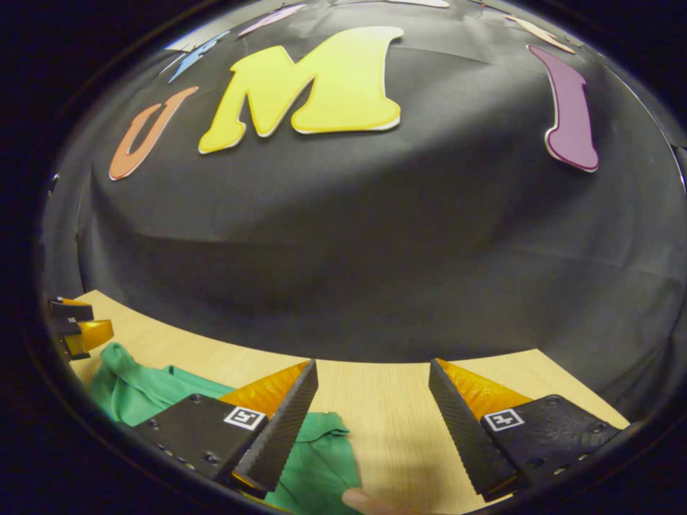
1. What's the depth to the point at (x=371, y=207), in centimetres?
I'd estimate 26.7 cm.
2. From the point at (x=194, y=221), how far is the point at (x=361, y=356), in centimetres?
About 36.6 cm apart.
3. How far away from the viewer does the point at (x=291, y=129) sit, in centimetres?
26.2 cm, roughly.
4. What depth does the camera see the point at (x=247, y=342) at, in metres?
Roughly 0.362 m.
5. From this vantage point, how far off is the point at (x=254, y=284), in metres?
Roughly 0.325 m from the viewpoint.
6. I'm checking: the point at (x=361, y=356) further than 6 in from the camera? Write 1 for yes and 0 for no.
1
